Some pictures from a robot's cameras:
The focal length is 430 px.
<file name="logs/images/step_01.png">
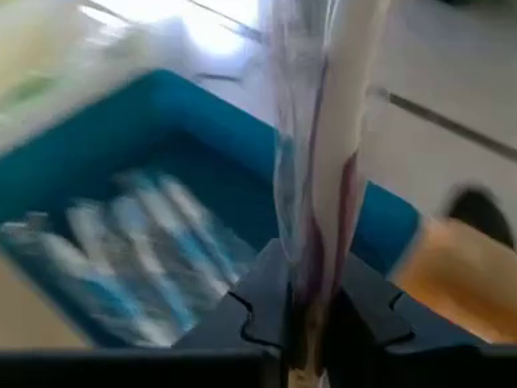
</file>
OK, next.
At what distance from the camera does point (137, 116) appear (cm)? ~36.9 cm.
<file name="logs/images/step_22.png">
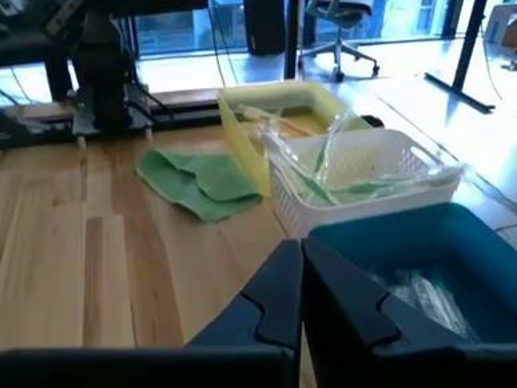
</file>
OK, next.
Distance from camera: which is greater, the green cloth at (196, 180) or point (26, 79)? Point (26, 79).
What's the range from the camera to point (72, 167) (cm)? ~63.9 cm.
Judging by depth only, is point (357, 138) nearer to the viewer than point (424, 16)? Yep.
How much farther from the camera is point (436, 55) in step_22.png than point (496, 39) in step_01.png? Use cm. 173.1 cm.
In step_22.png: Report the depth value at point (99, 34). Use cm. ~64.9 cm.
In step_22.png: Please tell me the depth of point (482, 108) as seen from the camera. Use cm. ~297.1 cm.
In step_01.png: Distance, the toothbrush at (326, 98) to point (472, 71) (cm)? ~227.3 cm.
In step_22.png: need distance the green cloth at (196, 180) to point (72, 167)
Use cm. ~19.3 cm.
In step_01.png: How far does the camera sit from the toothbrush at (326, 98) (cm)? ~6.8 cm.
